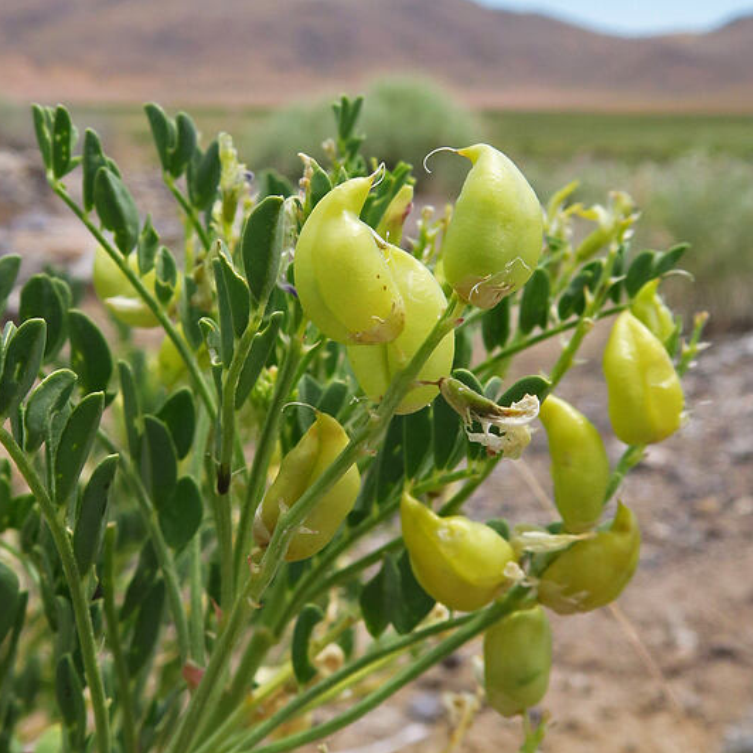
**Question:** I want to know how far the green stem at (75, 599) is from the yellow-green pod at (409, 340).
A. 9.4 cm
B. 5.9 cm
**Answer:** B

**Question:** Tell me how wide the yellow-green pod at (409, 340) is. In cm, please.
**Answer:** 1.3 cm

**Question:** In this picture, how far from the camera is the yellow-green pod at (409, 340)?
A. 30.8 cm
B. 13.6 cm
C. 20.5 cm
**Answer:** C

